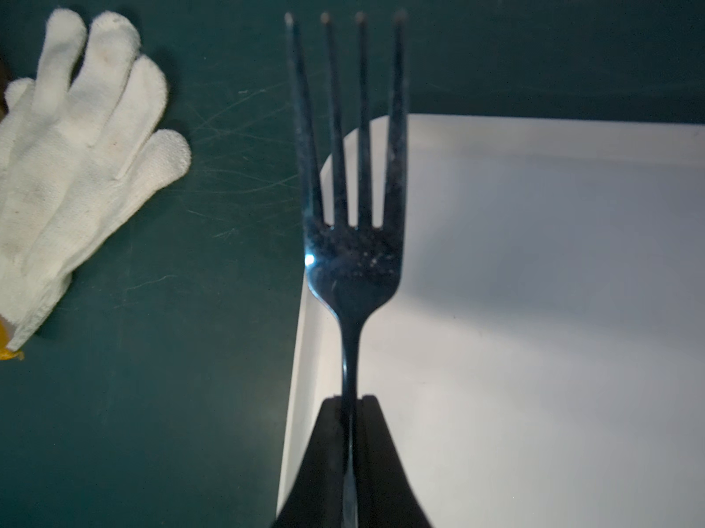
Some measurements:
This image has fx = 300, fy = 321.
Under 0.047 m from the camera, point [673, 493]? No
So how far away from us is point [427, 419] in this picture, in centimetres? 13.4 cm
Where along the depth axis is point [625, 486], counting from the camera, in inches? 4.7 in
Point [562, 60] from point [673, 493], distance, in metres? 0.159 m
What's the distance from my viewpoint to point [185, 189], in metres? 0.162 m
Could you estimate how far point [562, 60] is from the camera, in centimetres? 12.0 cm
